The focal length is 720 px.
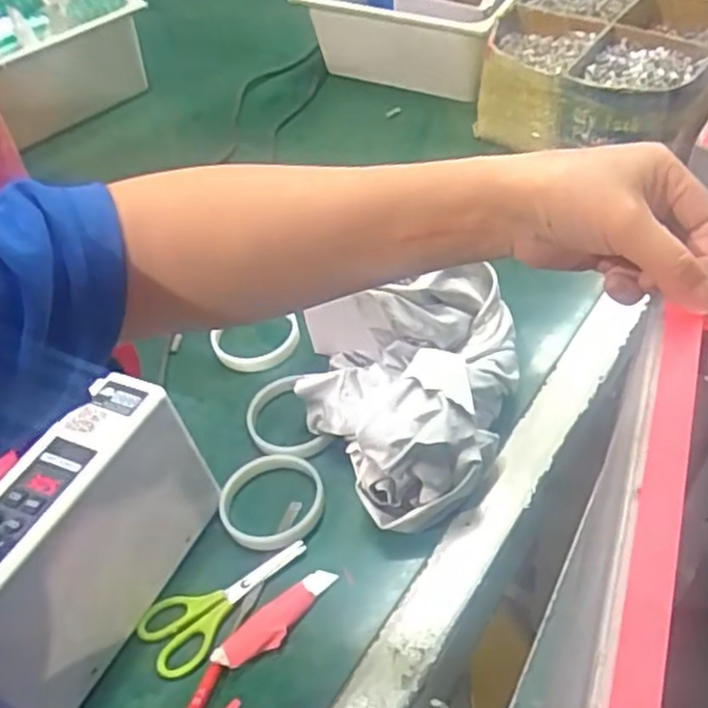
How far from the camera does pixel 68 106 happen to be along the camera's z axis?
116.0 cm

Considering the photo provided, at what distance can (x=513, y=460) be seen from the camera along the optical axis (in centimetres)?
61.8

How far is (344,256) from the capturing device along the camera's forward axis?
33.6cm

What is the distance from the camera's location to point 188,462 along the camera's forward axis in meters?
0.603

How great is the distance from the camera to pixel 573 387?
65.4cm

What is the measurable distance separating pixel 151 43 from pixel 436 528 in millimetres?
835

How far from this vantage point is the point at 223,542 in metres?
0.606

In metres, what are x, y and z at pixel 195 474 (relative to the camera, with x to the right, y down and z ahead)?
(-0.124, 0.099, 0.611)

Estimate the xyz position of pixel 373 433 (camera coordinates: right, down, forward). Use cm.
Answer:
(1.7, 6.1, 54.9)

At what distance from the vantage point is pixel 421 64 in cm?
99.4

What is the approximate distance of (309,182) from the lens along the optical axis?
13.14 inches

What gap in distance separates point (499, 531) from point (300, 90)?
748 millimetres

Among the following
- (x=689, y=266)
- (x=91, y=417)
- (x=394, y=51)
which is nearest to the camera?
(x=689, y=266)

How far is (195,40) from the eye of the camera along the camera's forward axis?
1.093 meters

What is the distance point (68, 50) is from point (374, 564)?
0.857 m

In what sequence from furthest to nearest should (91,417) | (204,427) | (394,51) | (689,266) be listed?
1. (394,51)
2. (204,427)
3. (91,417)
4. (689,266)

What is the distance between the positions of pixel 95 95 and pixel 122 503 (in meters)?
0.778

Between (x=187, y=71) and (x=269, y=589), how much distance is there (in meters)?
0.803

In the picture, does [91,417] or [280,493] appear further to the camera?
[280,493]

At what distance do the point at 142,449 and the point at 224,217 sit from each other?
0.273m

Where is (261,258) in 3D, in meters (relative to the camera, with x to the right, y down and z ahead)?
(-0.039, -0.042, 0.343)

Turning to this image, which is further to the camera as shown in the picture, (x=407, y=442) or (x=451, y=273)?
(x=451, y=273)

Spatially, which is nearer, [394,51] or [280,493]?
[280,493]
